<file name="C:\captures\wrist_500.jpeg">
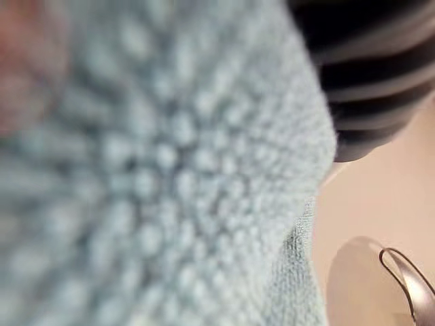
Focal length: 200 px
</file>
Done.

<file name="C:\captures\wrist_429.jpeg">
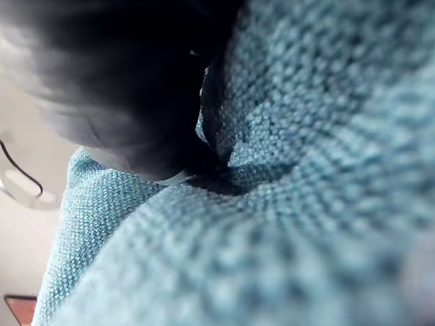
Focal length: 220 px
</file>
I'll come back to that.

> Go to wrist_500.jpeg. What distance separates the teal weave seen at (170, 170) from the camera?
~9.5 centimeters.
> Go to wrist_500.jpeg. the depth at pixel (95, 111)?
~8.3 centimeters.
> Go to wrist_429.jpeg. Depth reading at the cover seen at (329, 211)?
~4.1 centimeters.
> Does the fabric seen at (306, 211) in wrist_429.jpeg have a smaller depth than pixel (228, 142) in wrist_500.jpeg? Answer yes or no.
Yes.
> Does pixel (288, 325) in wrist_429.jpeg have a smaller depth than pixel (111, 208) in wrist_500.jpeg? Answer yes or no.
Yes.
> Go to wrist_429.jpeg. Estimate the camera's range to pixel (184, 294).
~3.8 centimeters.
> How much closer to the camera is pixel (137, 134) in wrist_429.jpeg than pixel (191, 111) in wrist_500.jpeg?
3.2 centimeters.
